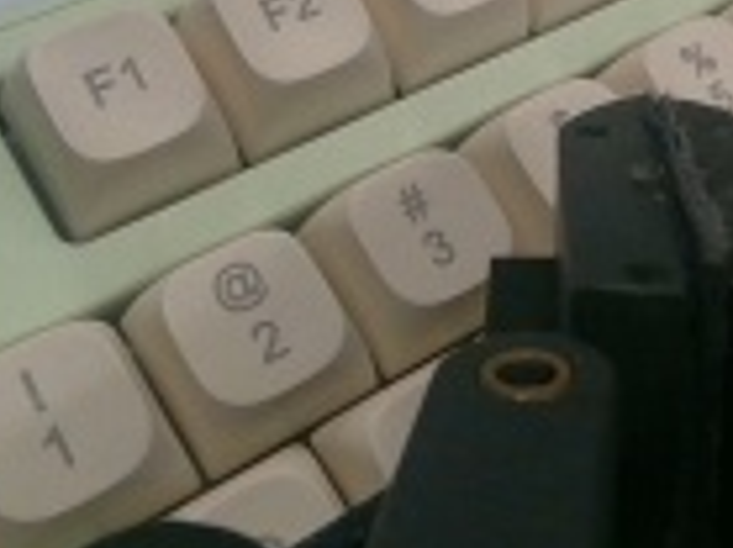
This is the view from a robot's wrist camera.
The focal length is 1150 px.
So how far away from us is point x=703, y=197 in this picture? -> About 0.085 meters.
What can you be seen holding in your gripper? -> I can't be seen holding anything; the dark gripper parts are just in front of the keyboard.
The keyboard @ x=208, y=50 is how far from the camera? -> Somewhere near 0.116 meters.
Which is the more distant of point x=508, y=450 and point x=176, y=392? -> Point x=176, y=392 is deeper.
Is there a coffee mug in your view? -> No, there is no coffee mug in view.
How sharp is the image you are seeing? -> Somewhat blurry and low-resolution.
